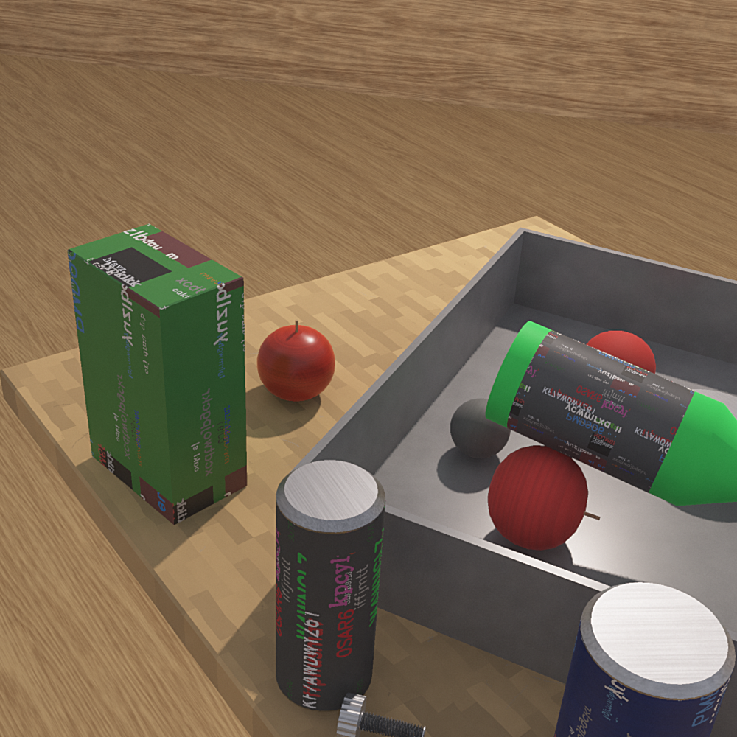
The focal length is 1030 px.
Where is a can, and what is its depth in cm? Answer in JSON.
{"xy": [326, 581], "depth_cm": 49.3}
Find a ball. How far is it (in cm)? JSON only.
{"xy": [477, 430], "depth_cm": 71.1}
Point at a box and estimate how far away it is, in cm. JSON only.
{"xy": [162, 368], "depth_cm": 60.0}
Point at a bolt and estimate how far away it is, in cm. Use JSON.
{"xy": [371, 722], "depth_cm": 52.7}
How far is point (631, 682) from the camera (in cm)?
42.4
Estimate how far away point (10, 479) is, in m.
1.823
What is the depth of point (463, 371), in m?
0.834
